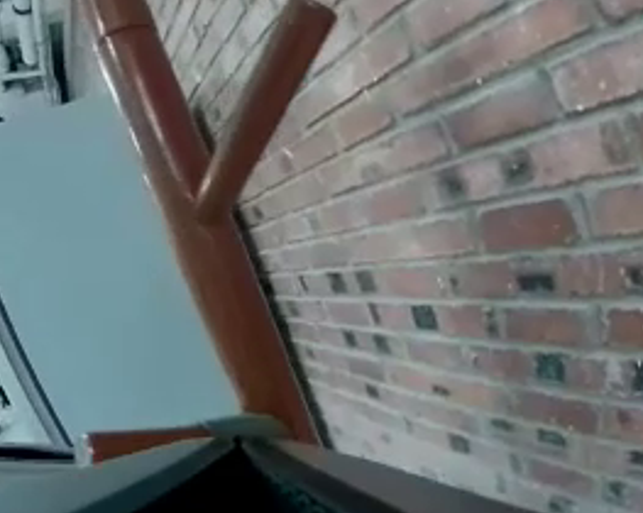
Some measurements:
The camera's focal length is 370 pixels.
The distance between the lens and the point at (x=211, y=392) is 71 cm.
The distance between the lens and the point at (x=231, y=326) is 16 cm.
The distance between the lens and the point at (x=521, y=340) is 43 cm.
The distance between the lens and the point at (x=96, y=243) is 60 cm.
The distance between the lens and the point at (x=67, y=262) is 57 cm.
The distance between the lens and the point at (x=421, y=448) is 65 cm.
